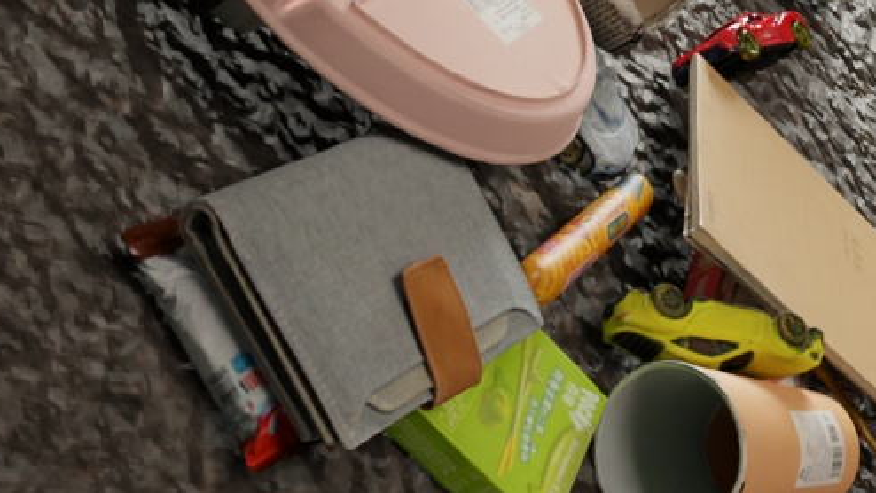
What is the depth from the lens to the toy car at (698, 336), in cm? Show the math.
Edge pixels: (606, 314), (823, 350)
True size across the view: about 10.2 cm
Size in pixels = sqrt((823 - 606)^2 + (350 - 314)^2) = 220 px
Focal length: about 1630 px
Depth = focal length * true size / size in pixels = 1630 * 10.2 / 220 = 75.6 cm
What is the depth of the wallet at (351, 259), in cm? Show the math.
Edge pixels: (300, 158), (436, 402)
True size across the view: about 10.4 cm
Size in pixels = sqrt((436 - 300)^2 + (402 - 158)^2) = 279 px
Depth = focal length * true size / size in pixels = 1630 * 10.4 / 279 = 60.8 cm
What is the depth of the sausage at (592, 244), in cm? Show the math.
Edge pixels: (529, 286), (651, 183)
True size across the view: about 7.3 cm
Size in pixels = sqrt((651 - 529)^2 + (286 - 183)^2) = 160 px
Depth = focal length * true size / size in pixels = 1630 * 7.3 / 160 = 74.4 cm
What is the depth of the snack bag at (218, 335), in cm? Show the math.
Edge pixels: (142, 223), (280, 461)
True size across the view: about 9.8 cm
Size in pixels = sqrt((280 - 142)^2 + (461 - 223)^2) = 275 px
Depth = focal length * true size / size in pixels = 1630 * 9.8 / 275 = 58.1 cm
